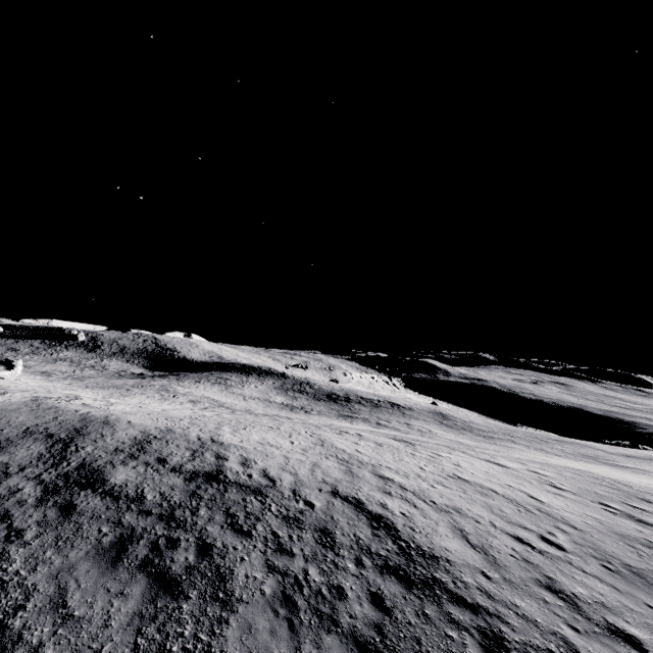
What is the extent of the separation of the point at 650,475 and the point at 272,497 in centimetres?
4283

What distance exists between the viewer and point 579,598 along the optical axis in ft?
25.8

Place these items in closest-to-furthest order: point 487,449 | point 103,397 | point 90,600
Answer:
point 90,600, point 103,397, point 487,449

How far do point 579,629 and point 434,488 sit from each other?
20.4ft

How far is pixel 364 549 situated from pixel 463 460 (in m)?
12.1

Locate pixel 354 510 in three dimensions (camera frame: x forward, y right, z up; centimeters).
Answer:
(1042, 90, -588)

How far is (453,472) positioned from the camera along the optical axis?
1573cm

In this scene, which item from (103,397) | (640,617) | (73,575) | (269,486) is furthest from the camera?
(103,397)

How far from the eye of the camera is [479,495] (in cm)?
1310

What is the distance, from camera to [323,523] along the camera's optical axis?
31.0ft

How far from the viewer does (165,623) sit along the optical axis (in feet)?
19.5

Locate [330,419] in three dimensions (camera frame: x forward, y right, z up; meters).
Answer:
(45.28, 0.50, -12.95)

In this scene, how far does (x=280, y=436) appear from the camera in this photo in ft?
59.5

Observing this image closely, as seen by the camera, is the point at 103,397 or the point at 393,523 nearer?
the point at 393,523

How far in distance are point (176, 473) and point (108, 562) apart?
408cm

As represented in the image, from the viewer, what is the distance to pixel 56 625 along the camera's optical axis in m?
5.70

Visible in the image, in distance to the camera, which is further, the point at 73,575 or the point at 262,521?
the point at 262,521

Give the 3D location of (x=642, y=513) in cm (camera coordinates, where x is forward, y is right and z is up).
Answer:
(1389, 1343, -797)

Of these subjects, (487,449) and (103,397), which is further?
(487,449)

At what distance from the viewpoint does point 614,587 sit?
847cm

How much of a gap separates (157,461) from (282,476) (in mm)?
4595

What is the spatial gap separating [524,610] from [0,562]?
11.3 m

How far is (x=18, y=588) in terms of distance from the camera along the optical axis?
632 centimetres
